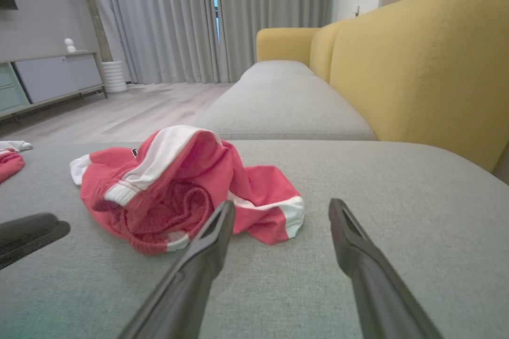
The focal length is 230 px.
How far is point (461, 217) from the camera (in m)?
0.263
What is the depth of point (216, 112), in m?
0.728
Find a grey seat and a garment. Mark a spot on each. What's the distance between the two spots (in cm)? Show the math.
Grey seat: at (482, 254), depth ≈ 21.8 cm
Garment: at (155, 187), depth ≈ 17.8 cm
Gap across the image ≈ 29.9 cm
Depth gap = 21.8 - 17.8 = 4.0 cm
Total distance = √(gap across the image² + depth gap²) = √(29.9² + 4.0²) = 30.2 cm
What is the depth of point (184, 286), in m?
0.067
